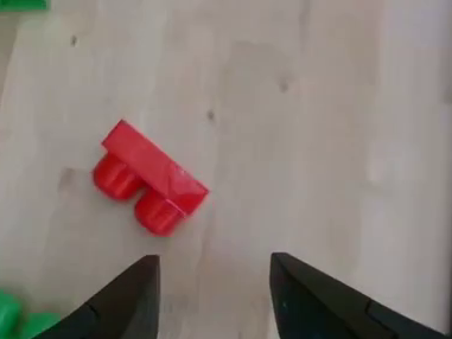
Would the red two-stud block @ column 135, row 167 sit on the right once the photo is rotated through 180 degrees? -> Yes.
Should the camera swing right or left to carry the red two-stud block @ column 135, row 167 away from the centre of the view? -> Right.
